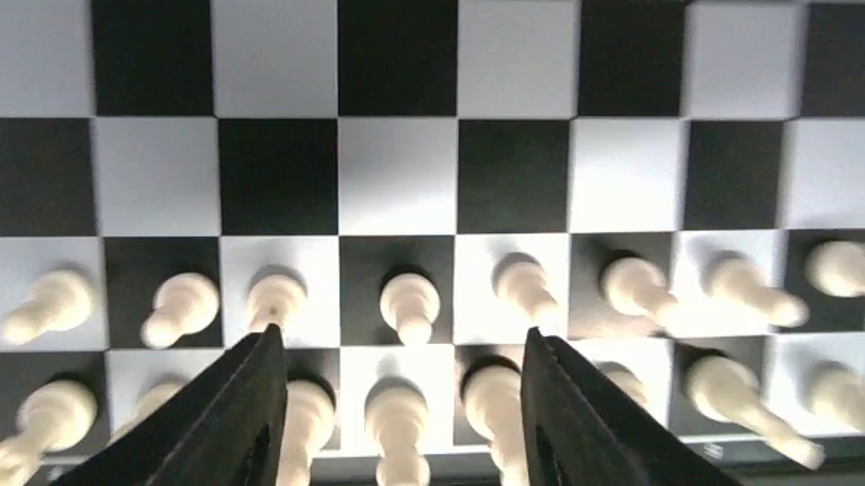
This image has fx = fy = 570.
Query: Along the approach direction, how far is the toppled white pawn seen at x=60, y=302 past the fingertips? No need to be exact. Tell me briefly.
Result: The toppled white pawn seen at x=60, y=302 is 4 centimetres ahead.
Query: Should the TCP slide left or right to align with the toppled white pawn seen at x=60, y=302? Tell me briefly.
Result: The toppled white pawn seen at x=60, y=302? left.
